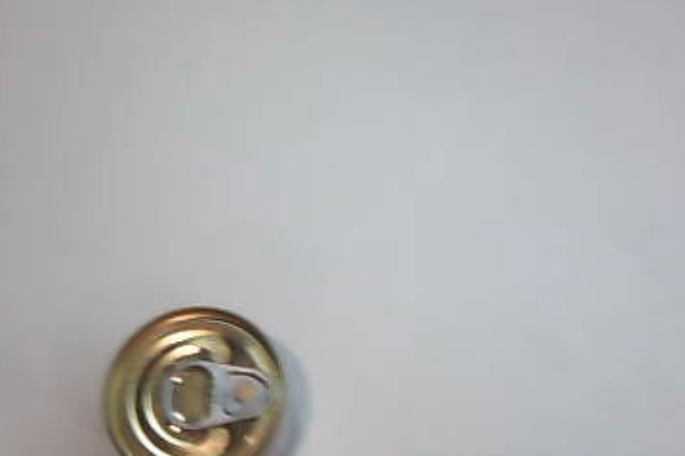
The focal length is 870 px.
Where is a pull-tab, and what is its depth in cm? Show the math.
Pixel: (241, 390)
Edges: (161, 394), (269, 394)
Span in the image = 269 - 161 = 108 px
Real span: about 3.3 cm
Distance from the camera = focal length * real span / span in the image = 870 * 3.3 / 108 = 26.6 cm
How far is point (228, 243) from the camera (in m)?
0.33
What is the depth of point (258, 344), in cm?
27.3
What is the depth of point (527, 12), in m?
0.37
